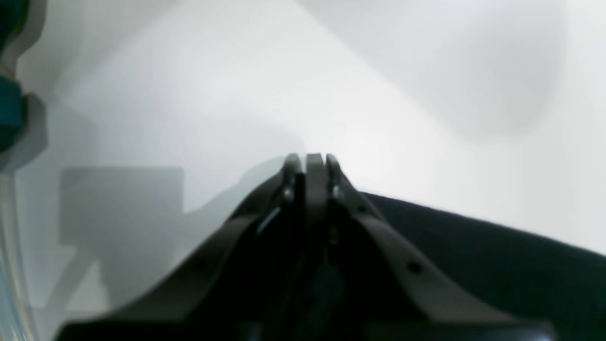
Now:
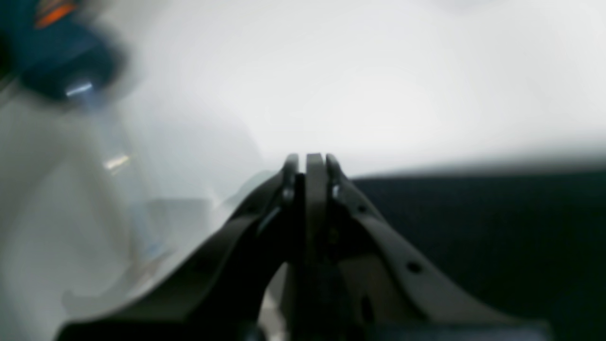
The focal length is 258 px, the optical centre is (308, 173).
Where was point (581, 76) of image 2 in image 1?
[575, 225]
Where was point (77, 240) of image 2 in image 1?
out of view
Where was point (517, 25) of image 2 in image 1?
[521, 158]
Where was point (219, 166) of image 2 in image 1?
[125, 278]
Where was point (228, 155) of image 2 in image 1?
[141, 265]
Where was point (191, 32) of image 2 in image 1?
[118, 86]
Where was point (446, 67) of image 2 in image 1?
[437, 192]
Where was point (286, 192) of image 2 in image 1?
on the gripper
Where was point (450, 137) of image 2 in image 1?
hidden
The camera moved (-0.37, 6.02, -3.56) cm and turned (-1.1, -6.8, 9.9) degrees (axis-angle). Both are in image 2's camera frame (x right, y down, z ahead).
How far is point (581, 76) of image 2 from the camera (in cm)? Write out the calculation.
Same point in image 1: (575, 225)
Lens distortion: too large to triangulate
Depth by eye ≈ 16.0 cm
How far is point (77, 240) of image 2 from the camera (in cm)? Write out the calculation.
Same point in image 1: out of view, so can't triangulate
Depth by eye ≈ 15.6 cm
